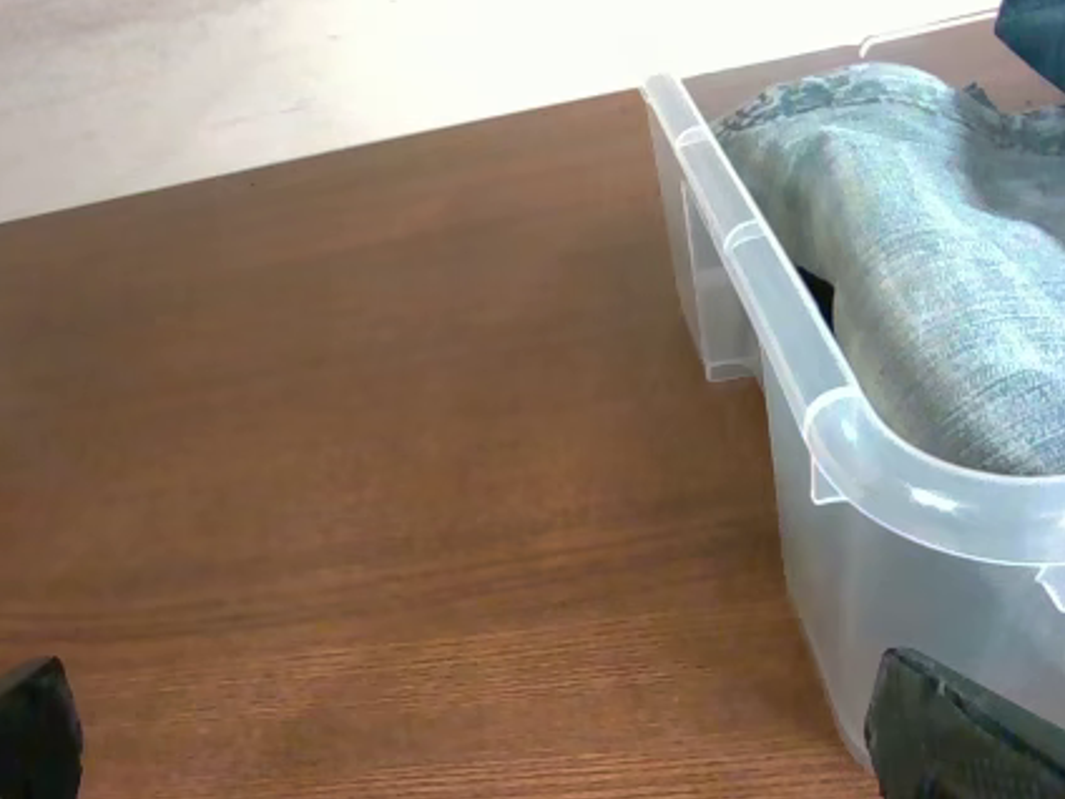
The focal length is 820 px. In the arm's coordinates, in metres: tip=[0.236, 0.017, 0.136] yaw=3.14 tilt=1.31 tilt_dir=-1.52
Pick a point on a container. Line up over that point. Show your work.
Container: pixel (960, 531)
Spot straight below the gripper: below the image
Gap right in the image ≈ 0.069 m
Gap up in the image ≈ 0.028 m
Image right, in the arm's axes = (cos(yaw), sin(yaw)) = (cos(3.14), sin(3.14)) = (-1.000, 0.002)
Image up, in the arm's axes = (-sin(yaw), cos(yaw)) = (-0.002, -1.000)
Move = gap right × image right + gap up × image up = 0.069 × (-1.000, 0.002) + 0.028 × (-0.002, -1.000) = (-0.069, -0.028) m
New position = tip + move = (0.236, 0.017) + (-0.069, -0.028) = (0.167, -0.011) m
Distance to move = √((-0.069)² + (-0.028)²) = 0.074 m
Lined up to begin with (within 0.02 m)? 0.074 ≥ 0.02, so no
